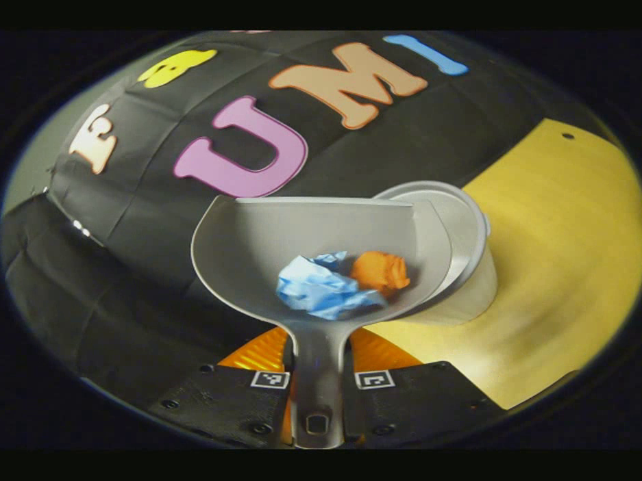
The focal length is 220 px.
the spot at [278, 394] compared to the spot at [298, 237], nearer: The spot at [278, 394].
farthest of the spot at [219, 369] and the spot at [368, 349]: The spot at [368, 349].
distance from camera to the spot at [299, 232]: 6.6 in.
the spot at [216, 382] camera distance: 2.3 in.
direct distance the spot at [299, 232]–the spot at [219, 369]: 4.8 in.
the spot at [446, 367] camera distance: 2.5 in.
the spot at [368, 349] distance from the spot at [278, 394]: 2.2 in.
